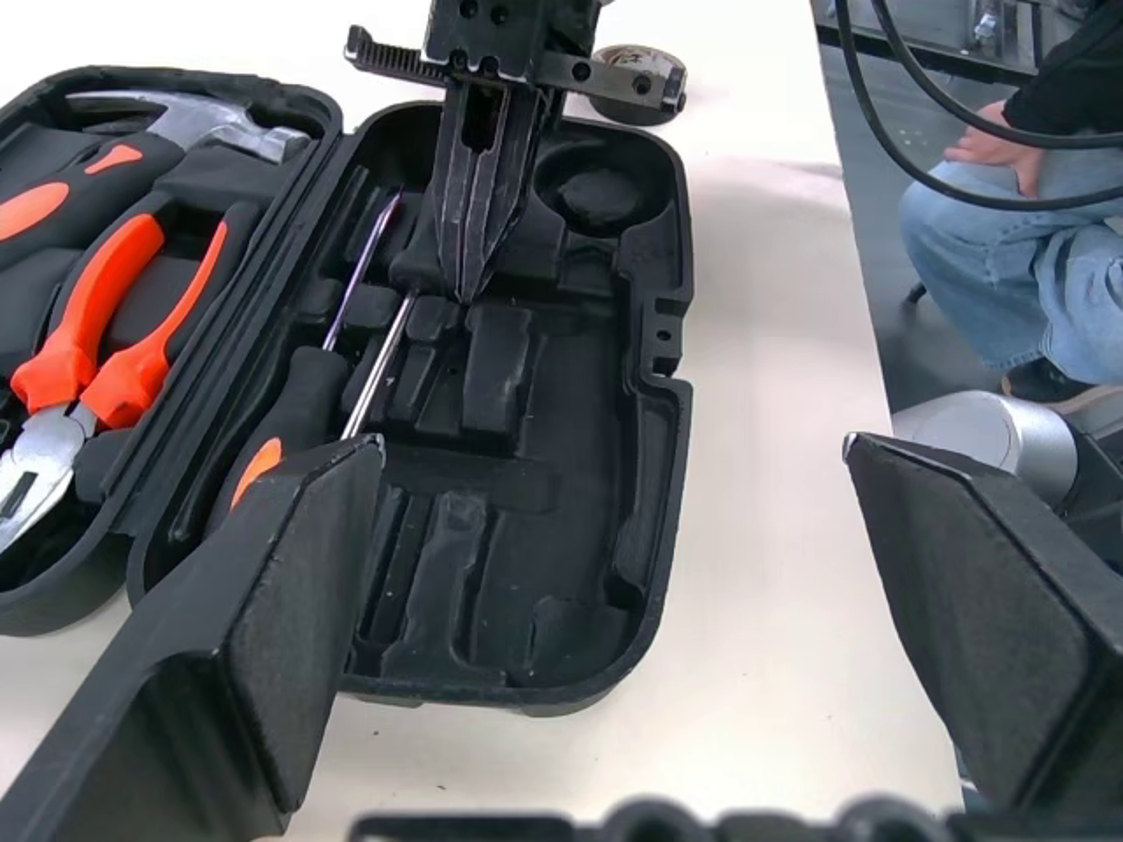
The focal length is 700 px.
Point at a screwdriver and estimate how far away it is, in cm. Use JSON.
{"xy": [293, 425], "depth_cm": 20.8}
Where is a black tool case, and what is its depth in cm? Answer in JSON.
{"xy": [532, 407], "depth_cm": 23.6}
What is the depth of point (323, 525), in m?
0.078
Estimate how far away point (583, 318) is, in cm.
26.2
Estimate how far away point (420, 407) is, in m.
0.225
